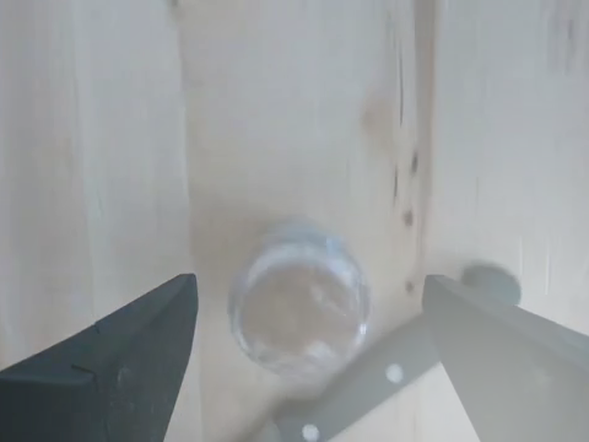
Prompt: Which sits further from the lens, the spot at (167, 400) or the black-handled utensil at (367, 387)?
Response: the black-handled utensil at (367, 387)

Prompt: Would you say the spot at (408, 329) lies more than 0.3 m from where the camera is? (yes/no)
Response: no

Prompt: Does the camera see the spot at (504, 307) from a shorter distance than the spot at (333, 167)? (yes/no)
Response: yes

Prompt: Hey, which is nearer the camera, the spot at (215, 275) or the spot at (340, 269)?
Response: the spot at (340, 269)

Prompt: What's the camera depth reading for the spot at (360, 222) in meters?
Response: 0.157 m

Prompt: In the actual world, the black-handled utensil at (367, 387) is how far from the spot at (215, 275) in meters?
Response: 0.073 m

